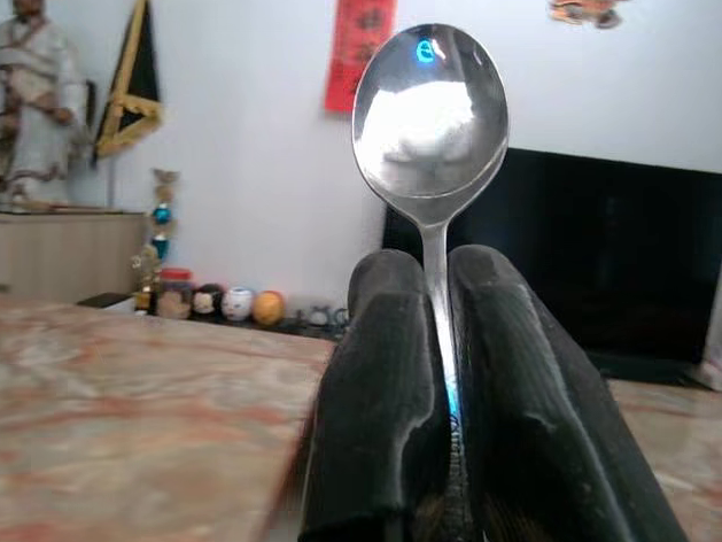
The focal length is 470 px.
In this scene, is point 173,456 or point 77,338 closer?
point 173,456

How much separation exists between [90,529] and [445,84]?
421 mm

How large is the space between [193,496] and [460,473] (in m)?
0.418

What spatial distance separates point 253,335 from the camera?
3.061 ft

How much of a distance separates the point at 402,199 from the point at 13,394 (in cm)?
64.3

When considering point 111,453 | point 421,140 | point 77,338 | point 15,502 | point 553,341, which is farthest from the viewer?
point 77,338

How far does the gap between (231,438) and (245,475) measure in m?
0.075

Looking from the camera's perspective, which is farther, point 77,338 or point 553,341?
point 77,338

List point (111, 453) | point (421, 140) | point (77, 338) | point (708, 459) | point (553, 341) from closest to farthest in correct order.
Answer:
1. point (553, 341)
2. point (421, 140)
3. point (111, 453)
4. point (708, 459)
5. point (77, 338)

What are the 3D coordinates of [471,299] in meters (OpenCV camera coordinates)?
(0.018, 0.005, 0.074)

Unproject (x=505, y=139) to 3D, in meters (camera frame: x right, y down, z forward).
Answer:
(0.036, -0.033, 0.114)

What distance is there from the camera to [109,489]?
41.0cm

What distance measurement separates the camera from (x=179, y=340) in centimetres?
85.8

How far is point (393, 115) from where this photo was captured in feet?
0.385

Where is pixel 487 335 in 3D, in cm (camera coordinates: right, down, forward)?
(1.8, 0.9, 6.6)

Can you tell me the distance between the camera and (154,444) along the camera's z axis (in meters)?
0.491

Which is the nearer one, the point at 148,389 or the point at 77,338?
the point at 148,389

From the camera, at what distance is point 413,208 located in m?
0.115

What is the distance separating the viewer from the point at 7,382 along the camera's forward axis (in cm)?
58.5

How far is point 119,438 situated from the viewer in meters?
0.494

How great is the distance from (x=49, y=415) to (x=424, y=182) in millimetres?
582

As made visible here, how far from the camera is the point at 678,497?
0.503 meters

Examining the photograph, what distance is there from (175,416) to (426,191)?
539mm
